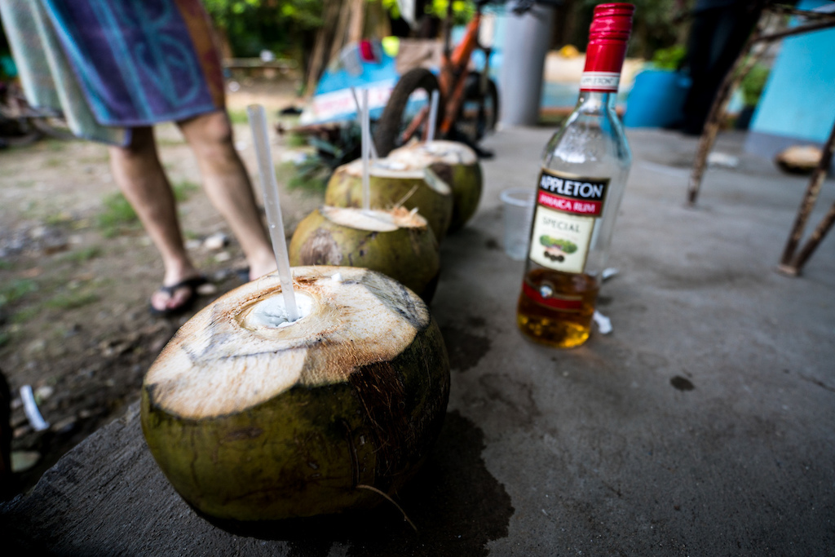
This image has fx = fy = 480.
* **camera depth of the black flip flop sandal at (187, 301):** 941 millimetres
